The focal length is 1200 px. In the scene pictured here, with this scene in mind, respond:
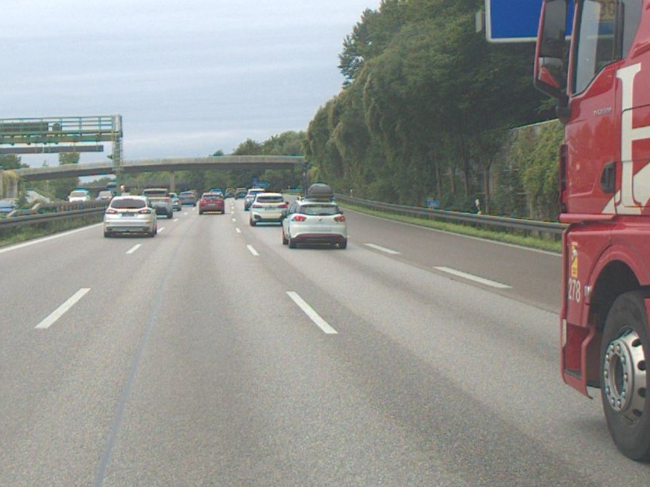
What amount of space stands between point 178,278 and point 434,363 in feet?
38.5

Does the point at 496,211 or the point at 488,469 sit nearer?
the point at 488,469

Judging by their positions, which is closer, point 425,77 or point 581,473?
point 581,473

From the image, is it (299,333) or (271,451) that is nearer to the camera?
(271,451)

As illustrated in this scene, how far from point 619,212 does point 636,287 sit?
1.70ft

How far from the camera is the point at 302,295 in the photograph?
18.7 meters

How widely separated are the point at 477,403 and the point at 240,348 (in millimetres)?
3639

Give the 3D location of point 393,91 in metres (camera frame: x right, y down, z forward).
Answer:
(3.86, -8.28, 68.85)

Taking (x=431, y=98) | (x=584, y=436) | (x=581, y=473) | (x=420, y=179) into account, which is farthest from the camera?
(x=420, y=179)

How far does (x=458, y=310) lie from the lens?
16942 millimetres

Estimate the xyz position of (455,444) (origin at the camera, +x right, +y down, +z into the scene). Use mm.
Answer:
(820, 1210, 7786)

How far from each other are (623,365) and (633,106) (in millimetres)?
1532

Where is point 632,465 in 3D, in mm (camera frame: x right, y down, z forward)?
(1802, 1244, 7374)

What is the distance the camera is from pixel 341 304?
17638 mm

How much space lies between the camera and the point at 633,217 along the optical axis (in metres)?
7.59

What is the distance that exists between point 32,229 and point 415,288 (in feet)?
83.5

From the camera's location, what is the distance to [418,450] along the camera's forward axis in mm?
7474

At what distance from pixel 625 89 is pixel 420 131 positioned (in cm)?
6493

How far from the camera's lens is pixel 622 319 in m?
7.79

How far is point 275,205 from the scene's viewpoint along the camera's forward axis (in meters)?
56.8

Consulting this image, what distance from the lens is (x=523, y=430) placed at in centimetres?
834

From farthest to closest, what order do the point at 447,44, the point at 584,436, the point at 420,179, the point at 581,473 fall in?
the point at 420,179
the point at 447,44
the point at 584,436
the point at 581,473

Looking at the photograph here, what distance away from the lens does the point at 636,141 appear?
7541 millimetres
